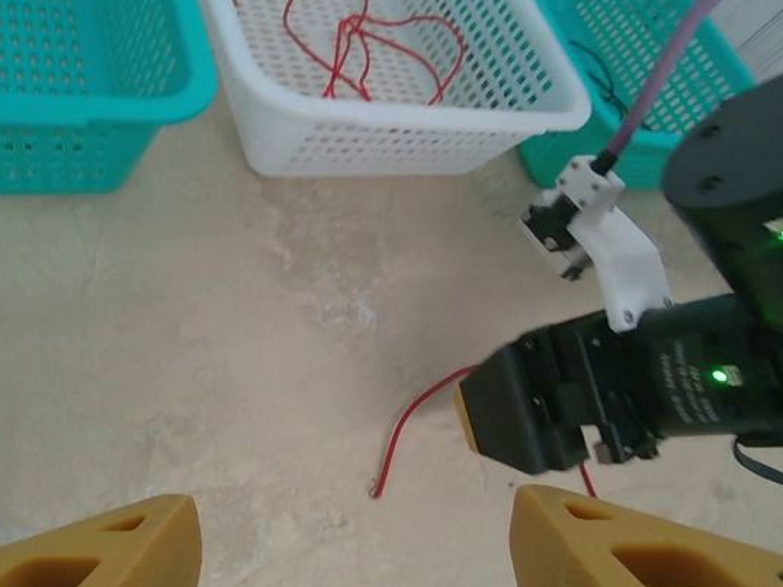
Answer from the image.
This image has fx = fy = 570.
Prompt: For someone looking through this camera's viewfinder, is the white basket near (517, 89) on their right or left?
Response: right

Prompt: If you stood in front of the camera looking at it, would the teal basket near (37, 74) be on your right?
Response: yes

